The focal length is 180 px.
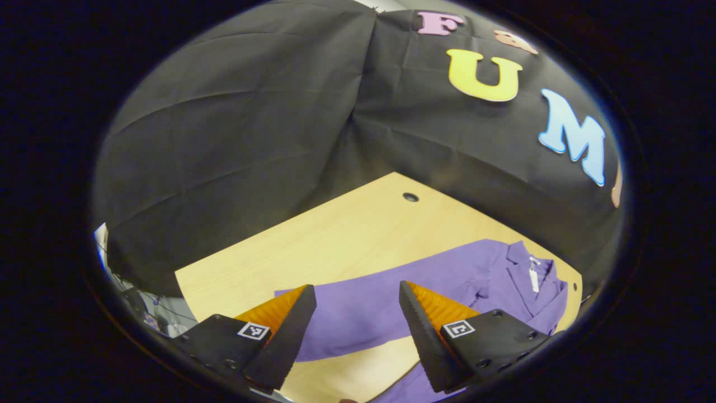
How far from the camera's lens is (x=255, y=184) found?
0.760 metres

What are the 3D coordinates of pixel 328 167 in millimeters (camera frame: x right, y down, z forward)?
(-169, -251, 1001)

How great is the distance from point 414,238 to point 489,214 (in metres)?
0.452

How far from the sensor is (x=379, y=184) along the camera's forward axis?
0.649m

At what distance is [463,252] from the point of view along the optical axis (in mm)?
372

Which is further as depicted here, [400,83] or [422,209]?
[400,83]

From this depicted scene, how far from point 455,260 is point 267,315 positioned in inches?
15.57

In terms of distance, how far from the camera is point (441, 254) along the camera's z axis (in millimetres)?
367

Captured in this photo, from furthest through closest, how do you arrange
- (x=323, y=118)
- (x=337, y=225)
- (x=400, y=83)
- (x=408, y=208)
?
(x=323, y=118)
(x=400, y=83)
(x=408, y=208)
(x=337, y=225)

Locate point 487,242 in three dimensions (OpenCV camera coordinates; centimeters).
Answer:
(36.4, 11.5, 39.6)

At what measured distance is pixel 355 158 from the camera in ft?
3.179

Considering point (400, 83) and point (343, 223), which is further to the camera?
point (400, 83)

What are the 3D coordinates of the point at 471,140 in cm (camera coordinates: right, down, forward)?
(45.4, -29.5, 56.6)

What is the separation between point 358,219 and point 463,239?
0.301 meters

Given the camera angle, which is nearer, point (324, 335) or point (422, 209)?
point (324, 335)

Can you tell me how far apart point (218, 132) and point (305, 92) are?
44.8cm

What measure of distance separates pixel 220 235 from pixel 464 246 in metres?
1.053

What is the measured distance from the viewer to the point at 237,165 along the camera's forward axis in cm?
65.3

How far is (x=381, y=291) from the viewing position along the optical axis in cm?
27.5

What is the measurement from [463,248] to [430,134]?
1.806 feet

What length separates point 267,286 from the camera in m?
0.240

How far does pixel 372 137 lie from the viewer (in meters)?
0.856

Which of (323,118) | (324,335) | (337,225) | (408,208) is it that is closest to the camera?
(324,335)
